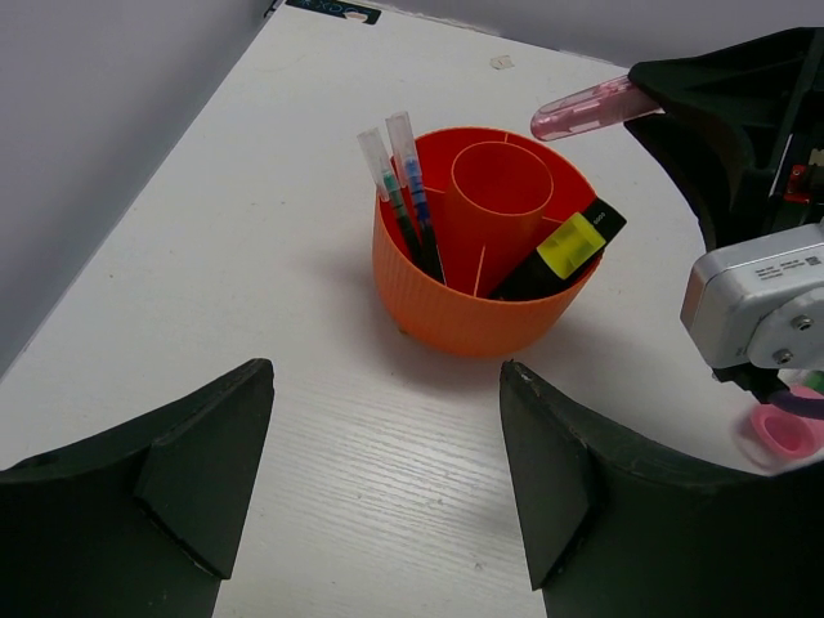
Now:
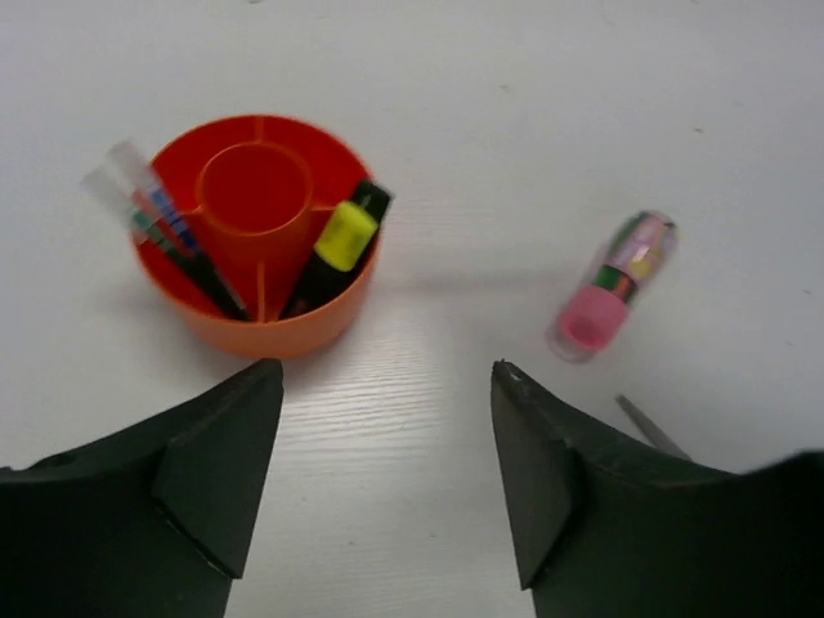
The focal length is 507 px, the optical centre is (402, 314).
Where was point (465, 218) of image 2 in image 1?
[660, 289]
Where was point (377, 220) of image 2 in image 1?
[606, 239]
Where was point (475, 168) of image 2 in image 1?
[678, 247]
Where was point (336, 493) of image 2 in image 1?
[474, 507]
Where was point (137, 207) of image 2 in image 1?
[390, 172]
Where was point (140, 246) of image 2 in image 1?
[382, 203]
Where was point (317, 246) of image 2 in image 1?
[539, 248]
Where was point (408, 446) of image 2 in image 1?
hidden
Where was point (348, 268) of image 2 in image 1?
[563, 276]
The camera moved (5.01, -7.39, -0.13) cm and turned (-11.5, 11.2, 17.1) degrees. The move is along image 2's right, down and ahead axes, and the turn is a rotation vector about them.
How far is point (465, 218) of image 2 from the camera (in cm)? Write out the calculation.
Same point in image 1: (660, 289)
Lens distortion: small
With the camera's turn undone = (660, 289) rotated by (11.5, -11.2, -17.1) degrees = (522, 132)
Parallax in y = 132 - 218 = -86 px
Pixels from centre = 132 - 314 = -182 px
Depth = (focal length × move down - pixels from centre × move ahead) / parallax = (507 × (-7.39) - (-182) × (-0.13)) / (-86) = (-3746.73 - 23.66) / (-86) = -3770.39 / (-86) = 43.8 cm
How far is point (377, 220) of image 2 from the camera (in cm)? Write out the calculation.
Same point in image 1: (606, 239)
Lens distortion: small
With the camera's turn undone = (606, 239) rotated by (11.5, -11.2, -17.1) degrees = (462, 95)
Parallax in y = 95 - 220 = -125 px
Pixels from centre = 95 - 314 = -219 px
Depth = (focal length × move down - pixels from centre × move ahead) / parallax = (507 × (-7.39) - (-219) × (-0.13)) / (-125) = (-3746.73 - 28.47) / (-125) = -3775.2 / (-125) = 30.2 cm
